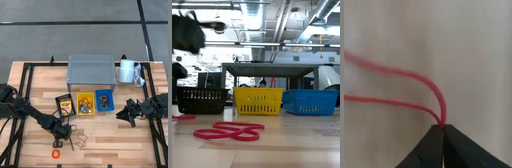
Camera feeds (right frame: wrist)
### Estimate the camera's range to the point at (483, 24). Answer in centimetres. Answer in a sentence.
The point at (483, 24) has a depth from the camera of 11.4 centimetres.

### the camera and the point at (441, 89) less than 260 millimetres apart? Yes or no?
yes

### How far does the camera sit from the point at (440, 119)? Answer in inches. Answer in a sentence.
Along the camera's viewing axis, the point at (440, 119) is 4.5 inches out.

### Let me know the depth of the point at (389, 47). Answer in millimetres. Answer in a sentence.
Along the camera's viewing axis, the point at (389, 47) is 106 millimetres out.

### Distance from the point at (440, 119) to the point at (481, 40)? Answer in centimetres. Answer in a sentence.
The actual distance between the point at (481, 40) and the point at (440, 119) is close to 4.6 centimetres.

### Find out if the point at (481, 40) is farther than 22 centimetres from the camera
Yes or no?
no

